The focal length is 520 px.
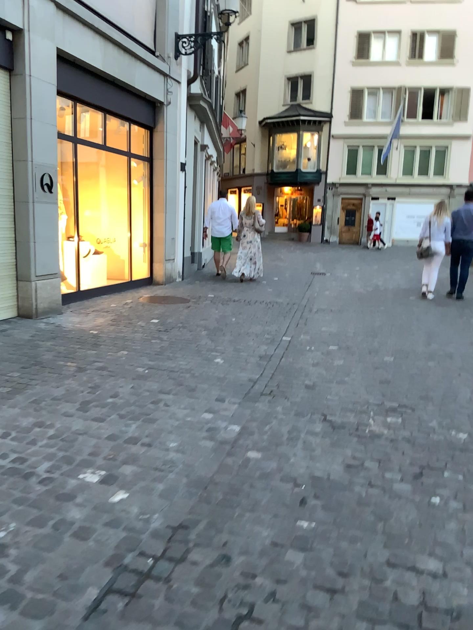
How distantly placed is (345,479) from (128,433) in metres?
1.30

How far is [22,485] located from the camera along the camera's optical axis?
2502 millimetres

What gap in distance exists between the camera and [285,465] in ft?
9.16

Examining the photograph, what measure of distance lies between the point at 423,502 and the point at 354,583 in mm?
714

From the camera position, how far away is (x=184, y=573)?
1946 mm

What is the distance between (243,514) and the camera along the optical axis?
2.33 meters

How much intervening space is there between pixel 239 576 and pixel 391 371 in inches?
111

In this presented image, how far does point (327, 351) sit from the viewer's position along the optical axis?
498 cm

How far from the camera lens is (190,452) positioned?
293 cm

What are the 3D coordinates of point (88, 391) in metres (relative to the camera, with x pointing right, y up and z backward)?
(-1.06, -0.60, -3.77)

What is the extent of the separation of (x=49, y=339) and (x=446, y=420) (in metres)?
3.52

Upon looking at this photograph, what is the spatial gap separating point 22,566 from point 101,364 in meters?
2.51

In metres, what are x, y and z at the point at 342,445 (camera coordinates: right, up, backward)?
(0.62, -0.80, -3.03)

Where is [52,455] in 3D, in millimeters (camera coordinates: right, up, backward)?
(-985, -790, -2805)

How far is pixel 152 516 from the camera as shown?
2301mm

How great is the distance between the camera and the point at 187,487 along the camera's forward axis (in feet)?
8.40

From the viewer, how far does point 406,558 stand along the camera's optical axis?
2.02 m
